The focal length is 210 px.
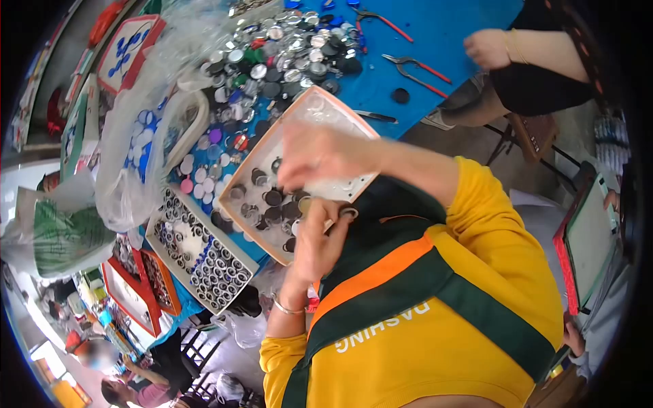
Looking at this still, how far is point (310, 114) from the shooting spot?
1.176 ft

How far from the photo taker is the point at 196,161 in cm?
40.1

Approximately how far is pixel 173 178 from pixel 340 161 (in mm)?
414

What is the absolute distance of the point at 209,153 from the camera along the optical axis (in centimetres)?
39.3

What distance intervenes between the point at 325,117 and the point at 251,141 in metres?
0.151

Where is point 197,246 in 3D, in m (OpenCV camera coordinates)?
(-0.281, 0.085, 0.430)

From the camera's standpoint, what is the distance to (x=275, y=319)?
312 millimetres

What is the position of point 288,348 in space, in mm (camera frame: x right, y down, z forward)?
(-48, 230, 291)

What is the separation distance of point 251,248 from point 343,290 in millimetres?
234

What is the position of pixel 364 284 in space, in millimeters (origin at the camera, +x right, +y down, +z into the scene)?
(63, 98, 260)

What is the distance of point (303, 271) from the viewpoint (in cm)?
26.8

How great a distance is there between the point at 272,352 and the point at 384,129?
44.6 centimetres

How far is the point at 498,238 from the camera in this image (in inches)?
7.19

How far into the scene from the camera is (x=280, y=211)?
0.393m

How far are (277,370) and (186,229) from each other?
14.64 inches

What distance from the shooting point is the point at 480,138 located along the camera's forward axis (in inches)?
30.90

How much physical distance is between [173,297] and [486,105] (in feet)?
3.738

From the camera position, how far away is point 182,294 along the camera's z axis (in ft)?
1.565
